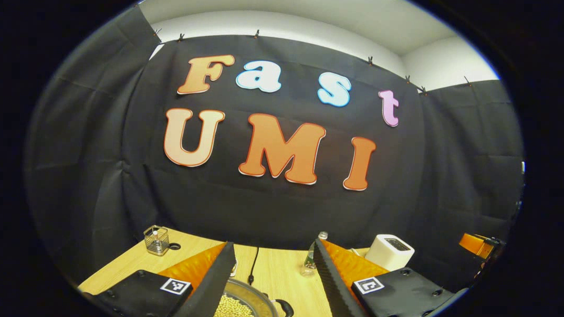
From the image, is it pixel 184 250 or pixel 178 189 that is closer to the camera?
pixel 184 250

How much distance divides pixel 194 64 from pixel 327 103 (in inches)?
33.70

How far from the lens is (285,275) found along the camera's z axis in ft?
1.670

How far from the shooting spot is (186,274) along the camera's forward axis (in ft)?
0.227

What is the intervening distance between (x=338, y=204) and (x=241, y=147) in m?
0.597

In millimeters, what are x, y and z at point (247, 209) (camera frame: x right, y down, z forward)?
(-166, 279, 768)

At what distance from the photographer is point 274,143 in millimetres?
800

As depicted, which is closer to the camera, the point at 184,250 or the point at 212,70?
the point at 184,250

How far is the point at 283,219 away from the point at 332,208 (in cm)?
26.8

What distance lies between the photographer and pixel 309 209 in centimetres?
80.6

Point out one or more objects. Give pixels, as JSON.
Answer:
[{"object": "water bottle", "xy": [310, 256]}, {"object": "black cord", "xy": [251, 278]}, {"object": "wire holder", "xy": [156, 240]}]

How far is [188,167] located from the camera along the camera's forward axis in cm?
74.5

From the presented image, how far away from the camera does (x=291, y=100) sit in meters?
0.829

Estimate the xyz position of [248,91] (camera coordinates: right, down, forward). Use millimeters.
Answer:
(-172, -407, 809)

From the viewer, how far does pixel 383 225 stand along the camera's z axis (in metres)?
0.856

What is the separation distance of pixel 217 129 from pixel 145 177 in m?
0.538

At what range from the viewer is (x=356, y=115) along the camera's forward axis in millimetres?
862

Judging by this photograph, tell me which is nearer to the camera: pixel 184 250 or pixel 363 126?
pixel 184 250
